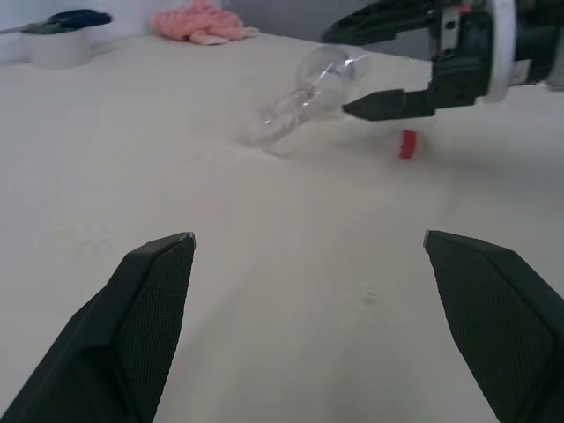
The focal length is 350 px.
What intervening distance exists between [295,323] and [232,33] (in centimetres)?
65.1

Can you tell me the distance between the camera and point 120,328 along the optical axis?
0.197 feet

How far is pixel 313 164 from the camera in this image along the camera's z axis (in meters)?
0.302

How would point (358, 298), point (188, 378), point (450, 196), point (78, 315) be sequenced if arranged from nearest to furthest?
point (78, 315) < point (188, 378) < point (358, 298) < point (450, 196)

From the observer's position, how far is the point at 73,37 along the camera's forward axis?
0.501m

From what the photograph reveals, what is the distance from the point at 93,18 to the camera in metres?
0.531

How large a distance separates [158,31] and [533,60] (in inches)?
26.96

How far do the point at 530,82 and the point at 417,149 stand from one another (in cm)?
11.2

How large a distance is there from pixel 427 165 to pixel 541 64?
0.111 metres

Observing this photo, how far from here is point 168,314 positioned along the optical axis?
8.0 centimetres

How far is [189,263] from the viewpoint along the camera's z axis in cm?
10.0

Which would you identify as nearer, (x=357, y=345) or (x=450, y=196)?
(x=357, y=345)

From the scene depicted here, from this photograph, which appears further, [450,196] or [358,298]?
[450,196]

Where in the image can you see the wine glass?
[304, 98]

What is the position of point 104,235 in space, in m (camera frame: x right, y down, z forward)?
(-0.115, 0.014, 0.227)

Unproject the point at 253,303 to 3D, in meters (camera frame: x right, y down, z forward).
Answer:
(-0.015, 0.048, 0.188)

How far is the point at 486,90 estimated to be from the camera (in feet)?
0.736

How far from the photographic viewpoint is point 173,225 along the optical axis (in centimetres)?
23.6
